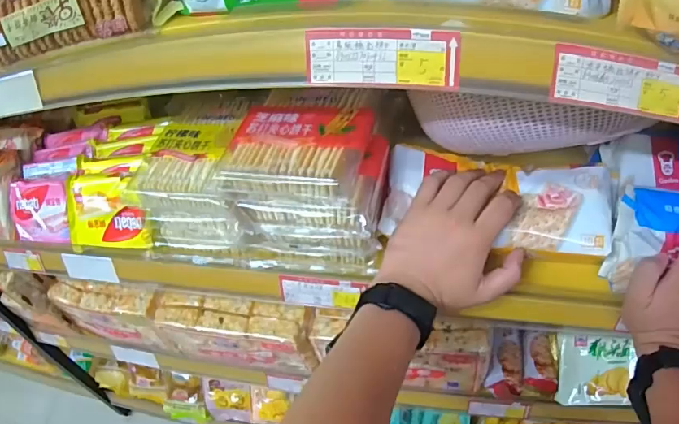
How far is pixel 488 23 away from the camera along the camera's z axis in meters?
0.283

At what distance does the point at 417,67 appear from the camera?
29.6cm

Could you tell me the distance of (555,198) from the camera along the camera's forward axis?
1.469 ft

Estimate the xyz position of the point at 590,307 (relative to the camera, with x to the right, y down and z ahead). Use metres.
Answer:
(0.247, 0.090, 0.443)

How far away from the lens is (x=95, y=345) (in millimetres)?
831

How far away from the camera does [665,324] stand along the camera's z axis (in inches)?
14.73

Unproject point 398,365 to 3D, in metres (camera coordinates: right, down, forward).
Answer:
(0.044, 0.117, 0.368)

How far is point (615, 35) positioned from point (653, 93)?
0.044 m

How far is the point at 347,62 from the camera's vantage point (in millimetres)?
304

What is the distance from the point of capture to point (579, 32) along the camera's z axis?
0.890 feet

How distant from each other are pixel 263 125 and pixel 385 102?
0.134 m

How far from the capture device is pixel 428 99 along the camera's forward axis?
476 mm

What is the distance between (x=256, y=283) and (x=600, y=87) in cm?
38.1

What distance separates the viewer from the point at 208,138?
1.667 feet

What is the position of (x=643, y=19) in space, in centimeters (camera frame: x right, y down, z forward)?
(18.1, -13.0, 25.4)
